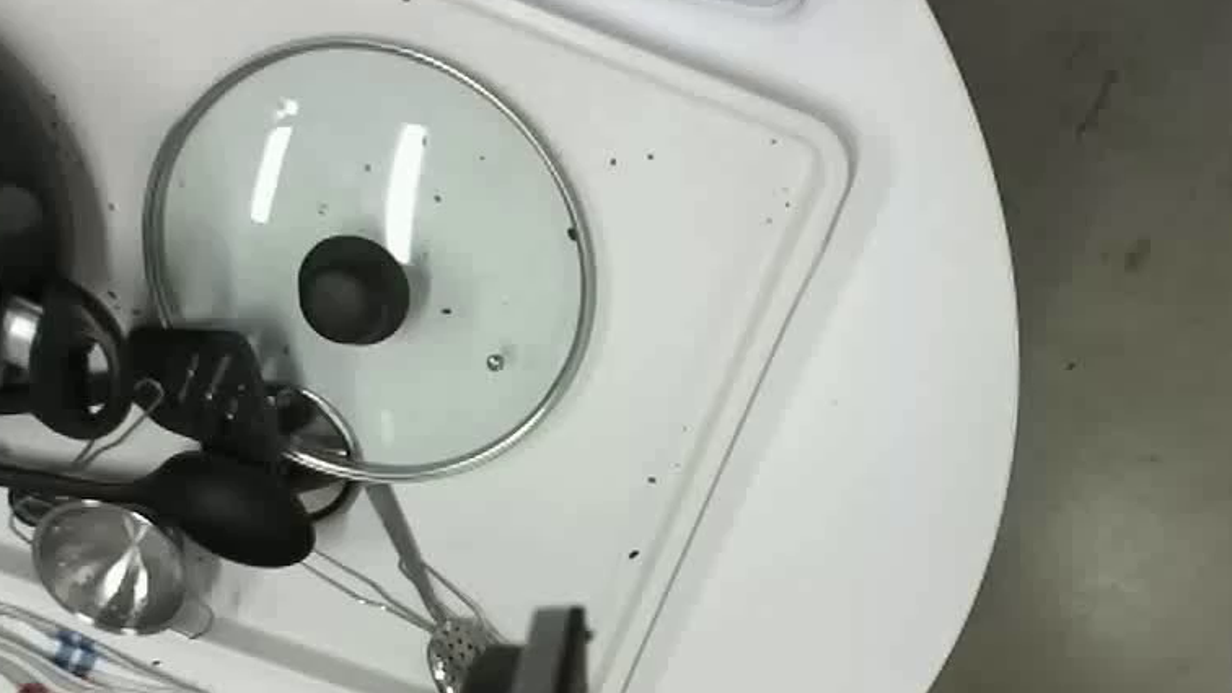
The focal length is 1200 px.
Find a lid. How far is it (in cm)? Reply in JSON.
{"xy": [359, 209], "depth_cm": 64.1}
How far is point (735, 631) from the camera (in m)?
0.750
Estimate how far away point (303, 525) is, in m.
0.682
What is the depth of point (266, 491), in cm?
67.3
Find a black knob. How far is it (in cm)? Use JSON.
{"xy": [351, 274], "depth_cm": 60.2}
